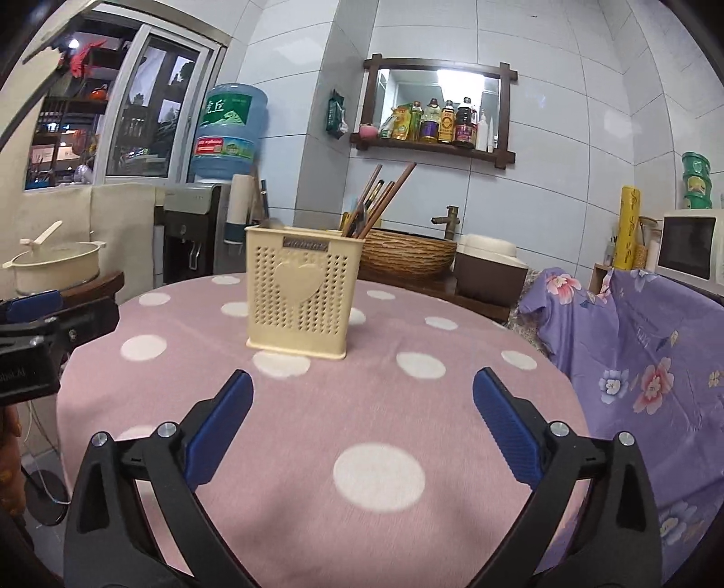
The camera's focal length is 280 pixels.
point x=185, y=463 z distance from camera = 2.1 inches
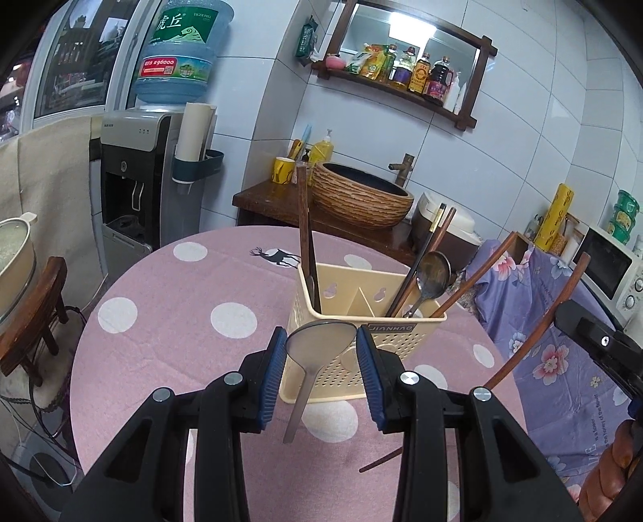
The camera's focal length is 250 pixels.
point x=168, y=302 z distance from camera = 12.6 inches
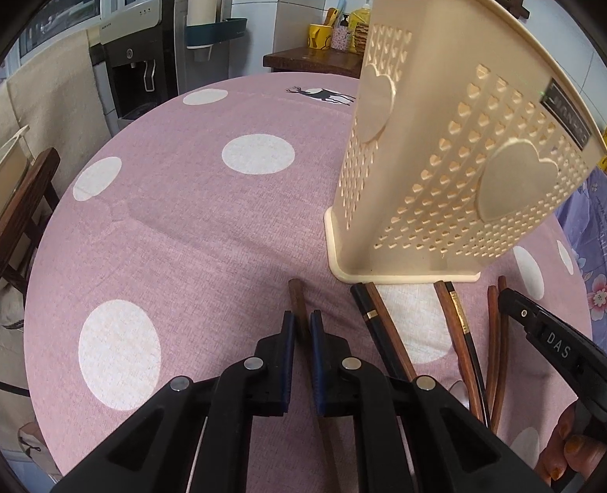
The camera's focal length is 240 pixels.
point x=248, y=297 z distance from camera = 5.3 inches
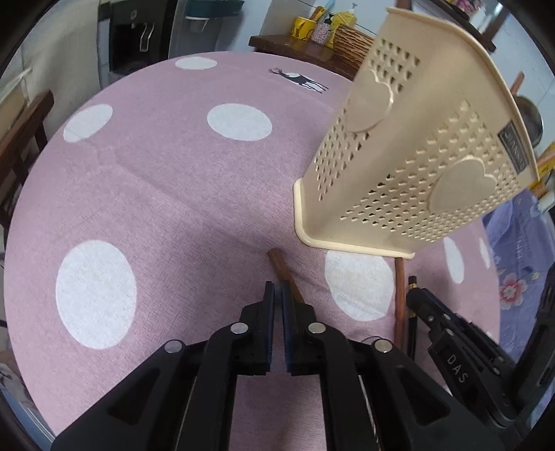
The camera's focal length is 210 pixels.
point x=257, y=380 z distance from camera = 4.0 inches
